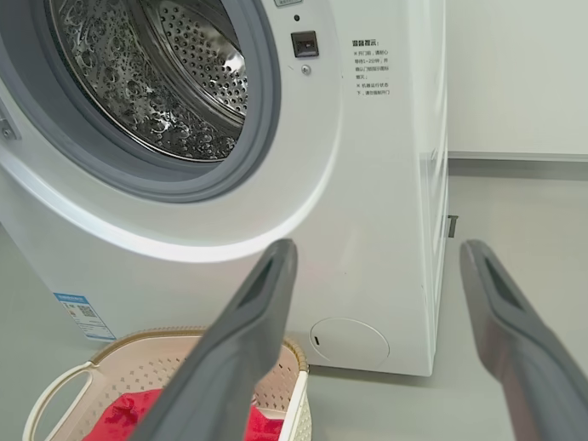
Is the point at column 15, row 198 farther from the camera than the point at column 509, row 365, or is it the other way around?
the point at column 15, row 198
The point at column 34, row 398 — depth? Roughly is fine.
710 millimetres
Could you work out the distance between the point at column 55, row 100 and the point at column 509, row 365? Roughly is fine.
566 millimetres
